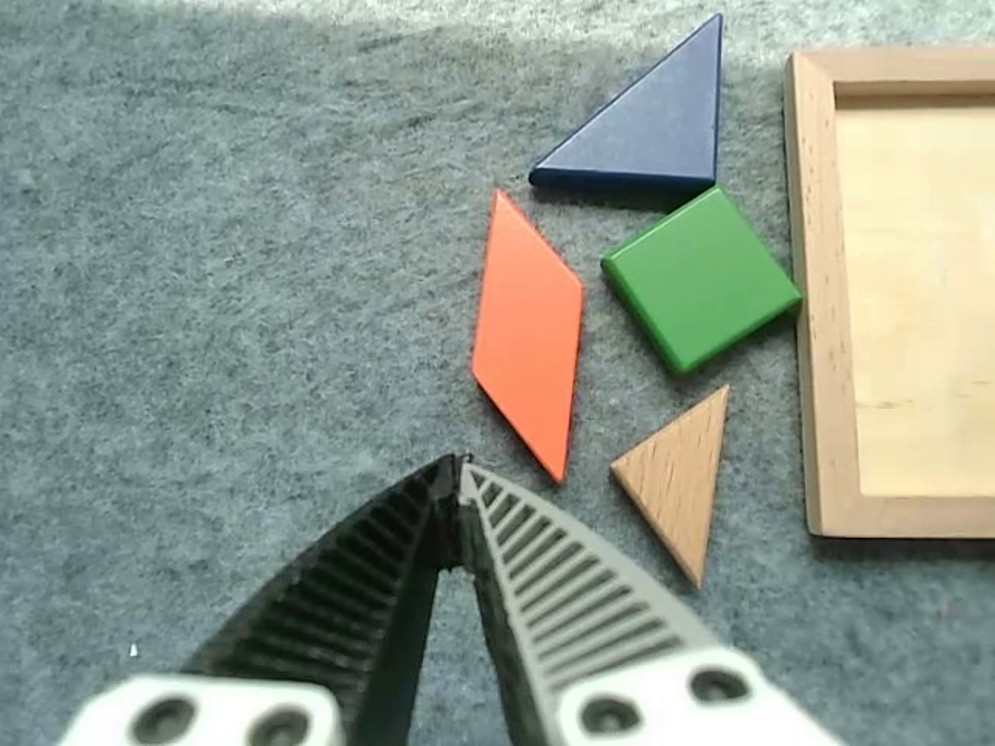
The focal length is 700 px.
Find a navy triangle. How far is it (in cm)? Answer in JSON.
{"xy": [653, 131], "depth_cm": 17.8}
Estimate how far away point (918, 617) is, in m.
0.17
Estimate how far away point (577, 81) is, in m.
0.19
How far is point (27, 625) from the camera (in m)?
0.18
